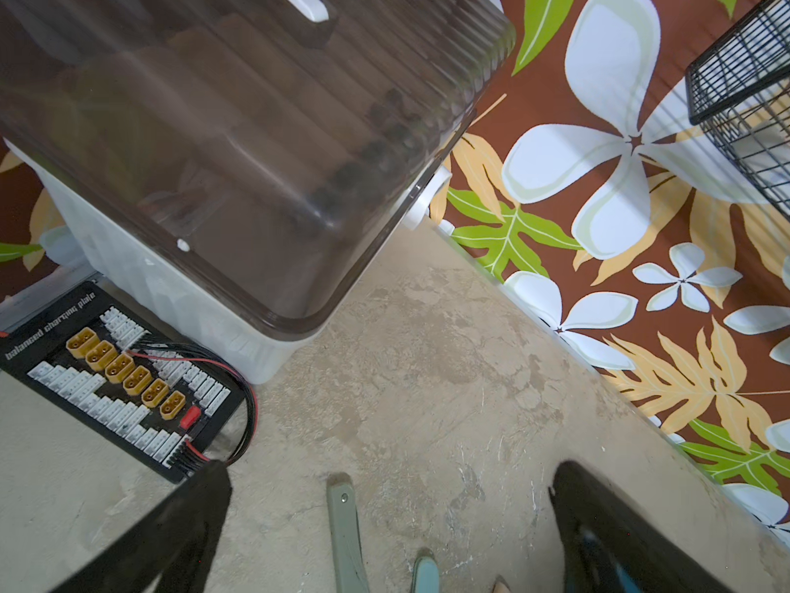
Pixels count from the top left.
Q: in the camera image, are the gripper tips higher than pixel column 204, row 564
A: Yes.
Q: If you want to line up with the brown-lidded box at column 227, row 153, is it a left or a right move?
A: Left.
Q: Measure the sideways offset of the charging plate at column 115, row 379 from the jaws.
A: Left: 18.5 centimetres.
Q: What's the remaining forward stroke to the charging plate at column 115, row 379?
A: 11.2 centimetres.
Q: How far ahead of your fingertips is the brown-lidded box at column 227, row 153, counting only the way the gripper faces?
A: 5.7 centimetres.
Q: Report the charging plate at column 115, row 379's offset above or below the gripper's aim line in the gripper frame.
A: Down: 6.1 centimetres.
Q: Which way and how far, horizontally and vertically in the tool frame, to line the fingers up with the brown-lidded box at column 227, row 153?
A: Left: 5.5 centimetres, up: 7.7 centimetres.
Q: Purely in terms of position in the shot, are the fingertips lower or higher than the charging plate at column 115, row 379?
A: Lower.
